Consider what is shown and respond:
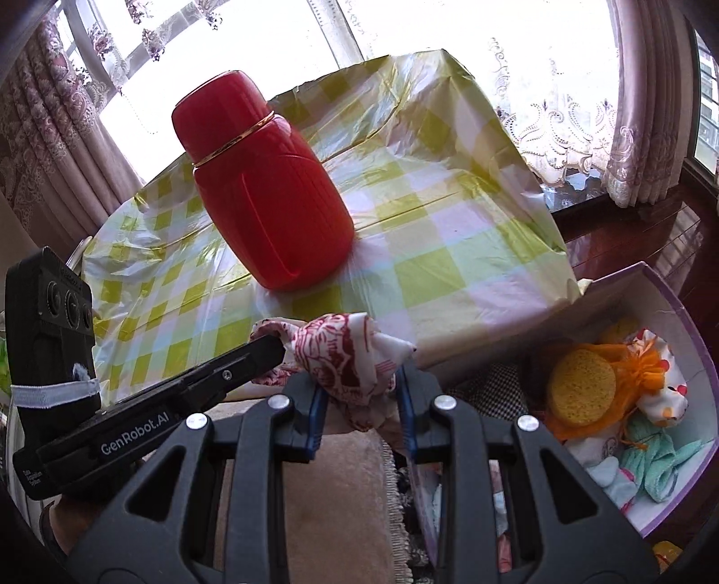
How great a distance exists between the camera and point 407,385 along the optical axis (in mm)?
87

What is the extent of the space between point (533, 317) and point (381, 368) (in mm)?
167

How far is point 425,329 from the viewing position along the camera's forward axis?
219 millimetres

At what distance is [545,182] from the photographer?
88.9 cm

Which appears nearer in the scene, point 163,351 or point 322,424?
point 322,424

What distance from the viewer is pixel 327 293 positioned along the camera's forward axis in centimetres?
28.4

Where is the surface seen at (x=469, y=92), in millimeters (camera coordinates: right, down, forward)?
(129, -228, 262)

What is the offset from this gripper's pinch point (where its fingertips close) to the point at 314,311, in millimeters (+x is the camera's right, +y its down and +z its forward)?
(-50, -5, 145)

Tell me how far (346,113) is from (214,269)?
41.4 cm

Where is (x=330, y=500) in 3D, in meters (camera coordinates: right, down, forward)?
(-0.020, 0.135, 0.129)

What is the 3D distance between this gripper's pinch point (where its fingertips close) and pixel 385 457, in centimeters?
12.4

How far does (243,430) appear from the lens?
0.063 m

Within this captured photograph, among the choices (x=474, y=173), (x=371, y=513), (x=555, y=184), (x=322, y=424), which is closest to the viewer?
(x=322, y=424)

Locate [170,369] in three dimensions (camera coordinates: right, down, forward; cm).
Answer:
(-26.3, 12.3, 29.6)

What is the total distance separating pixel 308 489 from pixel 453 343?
0.150 metres

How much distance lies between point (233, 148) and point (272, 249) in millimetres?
94

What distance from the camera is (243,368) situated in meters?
0.119

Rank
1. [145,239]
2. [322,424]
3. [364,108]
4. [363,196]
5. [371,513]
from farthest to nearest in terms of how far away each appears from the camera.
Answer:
[145,239], [364,108], [363,196], [371,513], [322,424]

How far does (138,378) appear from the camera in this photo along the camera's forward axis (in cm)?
31.2

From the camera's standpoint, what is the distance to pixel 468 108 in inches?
10.50

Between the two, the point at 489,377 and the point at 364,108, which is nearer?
the point at 489,377

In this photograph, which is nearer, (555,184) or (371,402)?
(371,402)

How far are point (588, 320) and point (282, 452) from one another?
342 mm

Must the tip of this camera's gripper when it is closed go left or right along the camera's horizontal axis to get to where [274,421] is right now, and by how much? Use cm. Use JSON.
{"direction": "left", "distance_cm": 2.6}

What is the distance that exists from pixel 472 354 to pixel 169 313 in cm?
45.5

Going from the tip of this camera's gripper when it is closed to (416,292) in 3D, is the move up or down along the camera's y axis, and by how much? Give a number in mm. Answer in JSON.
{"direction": "up", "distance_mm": 25}

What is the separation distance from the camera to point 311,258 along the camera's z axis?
260mm
